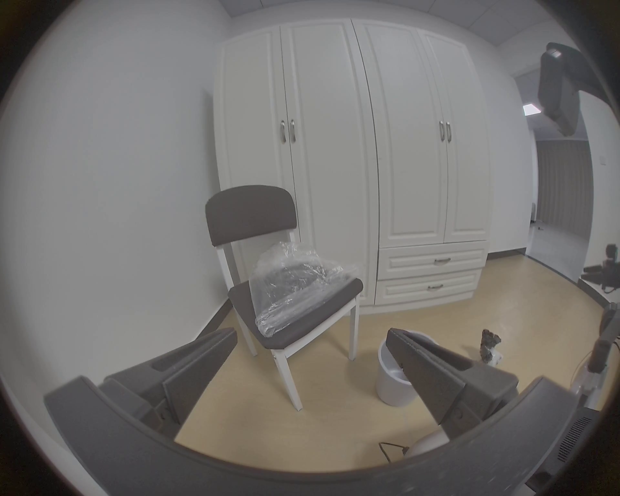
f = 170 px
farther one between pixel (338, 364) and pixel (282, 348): Pixel (338, 364)
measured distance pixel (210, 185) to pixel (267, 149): 54.8 centimeters
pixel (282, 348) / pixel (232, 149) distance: 88.0 centimeters
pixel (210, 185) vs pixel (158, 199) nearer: Pixel (158, 199)
